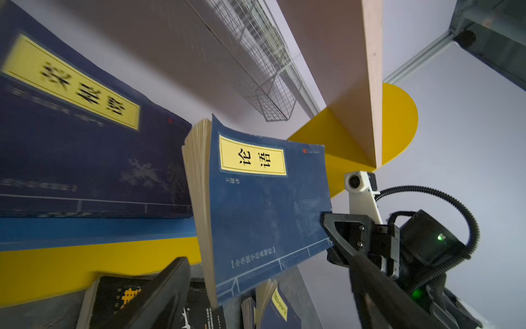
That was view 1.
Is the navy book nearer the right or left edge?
left
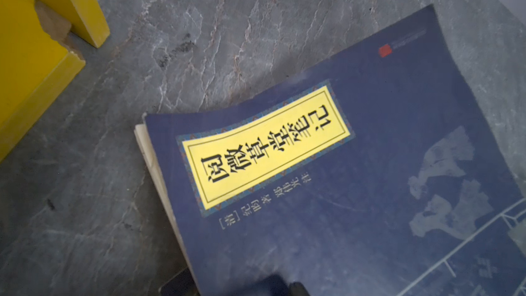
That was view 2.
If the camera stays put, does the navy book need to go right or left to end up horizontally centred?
left
